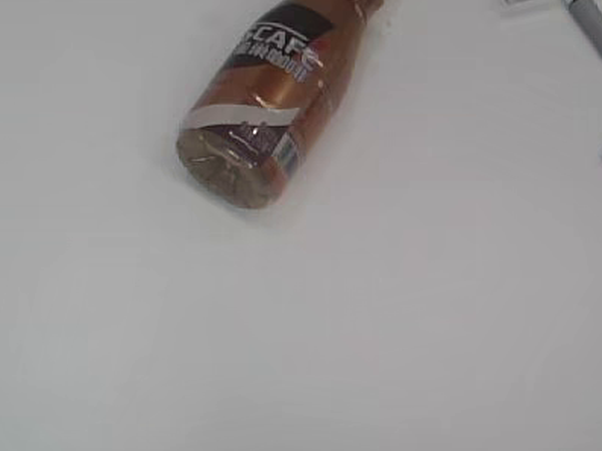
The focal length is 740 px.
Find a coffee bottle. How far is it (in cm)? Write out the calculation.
Position in the image: (275, 81)
Edge pixels: (235, 47), (333, 114)
Apparent span = √((333 - 235)² + (114 - 47)²) = 119 px
Actual span ≈ 5.7 cm
Depth = focal length · actual span / apparent span = 740 · 5.7 / 119 = 35.4 cm
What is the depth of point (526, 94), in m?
0.43
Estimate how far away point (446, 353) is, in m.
0.39
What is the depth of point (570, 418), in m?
0.39
